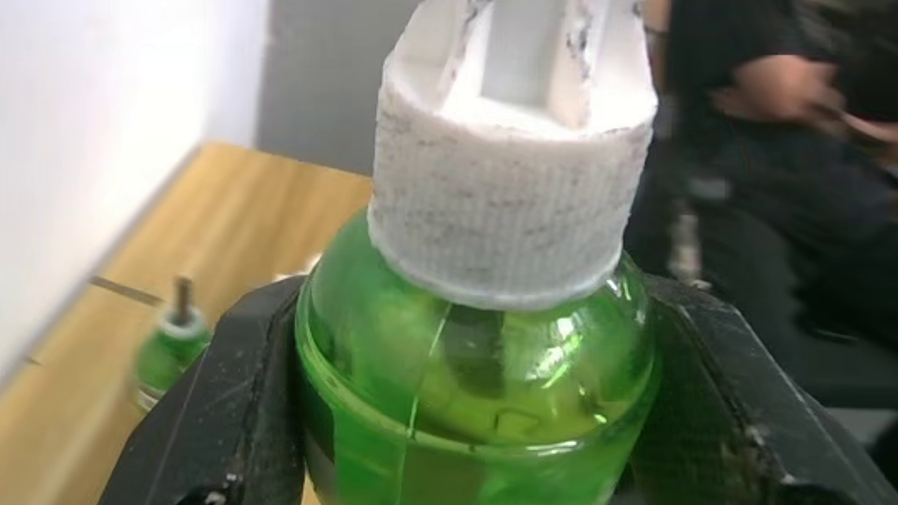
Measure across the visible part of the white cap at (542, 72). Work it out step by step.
Actual size ≈ 2.4 cm
Edges: (388, 58), (650, 82)
Size in the image = √((650 − 388)² + (82 − 58)²) = 263 px
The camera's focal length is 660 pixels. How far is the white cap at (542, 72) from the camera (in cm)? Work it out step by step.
Distance = focal length × actual size / size in the image = 660 × 2.4 / 263 = 6.0 cm
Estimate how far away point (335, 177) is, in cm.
56.2
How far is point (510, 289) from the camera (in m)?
0.061
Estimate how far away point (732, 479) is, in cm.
6.2
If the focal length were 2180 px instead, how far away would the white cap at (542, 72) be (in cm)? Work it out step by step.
Distance = focal length × actual size / size in the image = 2180 × 2.4 / 263 = 19.9 cm
